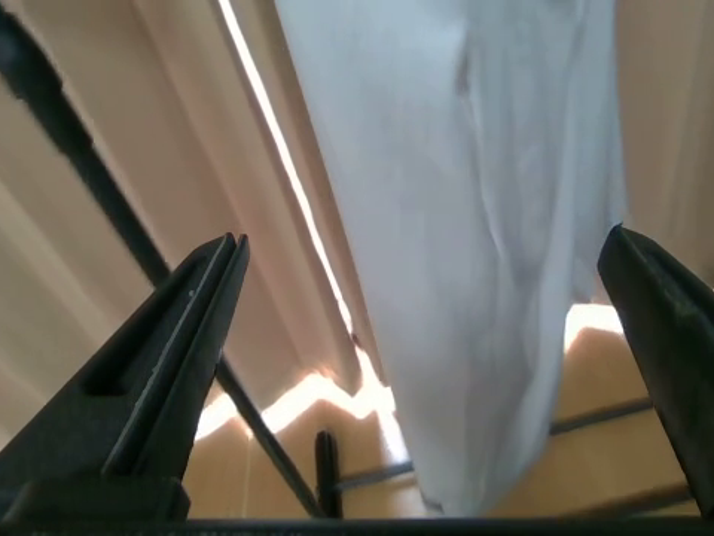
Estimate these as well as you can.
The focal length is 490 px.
Operator: Based on this photo, what's the distance between the surface at (571, 425) and the surface at (689, 173)?
Robot: around 18.7 inches
Operator: For the surface at (246, 142) and the surface at (327, 261), whose distance to the camera is larger?
Robot: the surface at (327, 261)
Operator: From where this photo was taken, how far away is the surface at (301, 176)?
Robot: around 27.4 inches
Operator: I need to know: is the surface at (609, 143) over 10 inches from the camera? Write 1 for yes and 0 for no.
Robot: 1
Operator: What's the distance between the surface at (246, 142) and the surface at (24, 157)?
Robot: around 11.5 inches
